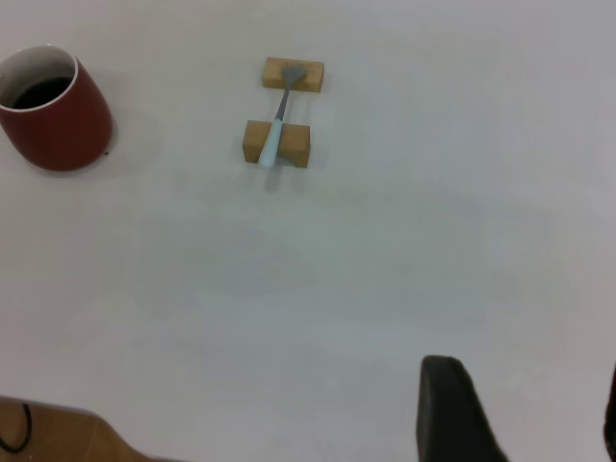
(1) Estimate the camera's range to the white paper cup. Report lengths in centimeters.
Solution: I can't spot any white paper cup.
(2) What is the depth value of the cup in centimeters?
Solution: The distance from the camera to the cup comes out to 49.8cm.
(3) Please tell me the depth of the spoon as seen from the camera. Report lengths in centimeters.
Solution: The z-distance from the camera to the spoon is 53.2cm.
